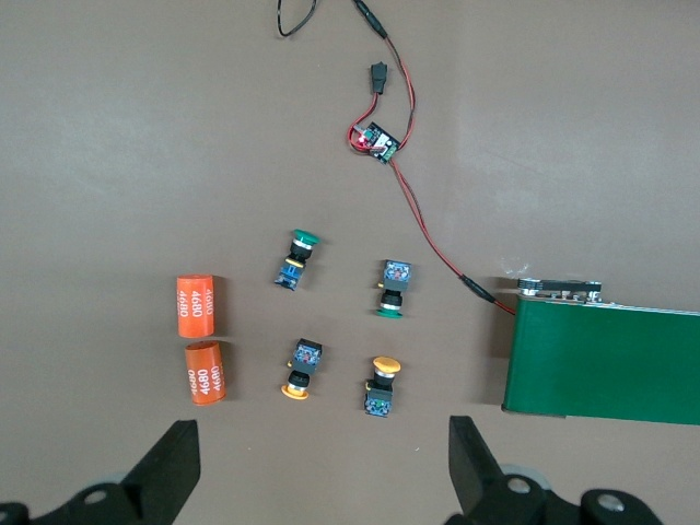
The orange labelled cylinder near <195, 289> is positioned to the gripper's left.
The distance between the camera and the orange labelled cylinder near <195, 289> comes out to 56.1 cm.
